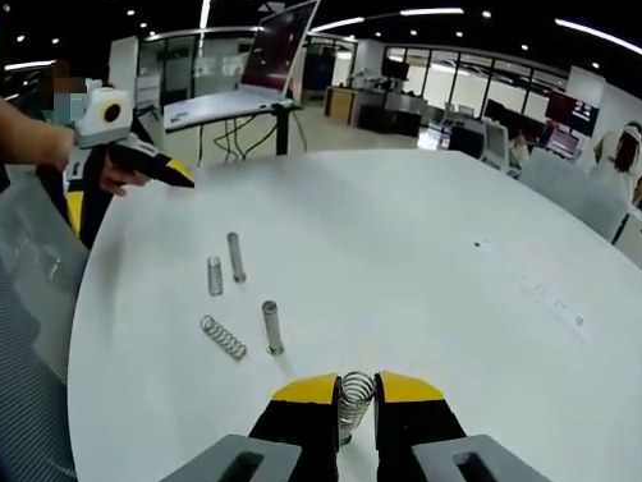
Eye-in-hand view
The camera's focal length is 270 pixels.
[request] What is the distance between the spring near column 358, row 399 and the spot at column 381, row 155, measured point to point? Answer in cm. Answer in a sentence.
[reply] That's roughly 74.9 cm.
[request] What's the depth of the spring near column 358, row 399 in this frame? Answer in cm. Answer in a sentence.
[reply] I'd estimate 10.5 cm.
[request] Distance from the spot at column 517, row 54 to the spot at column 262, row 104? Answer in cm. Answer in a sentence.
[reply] They're about 627.1 cm apart.
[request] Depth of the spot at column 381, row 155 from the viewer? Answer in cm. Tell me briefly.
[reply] 76.0 cm from the camera.
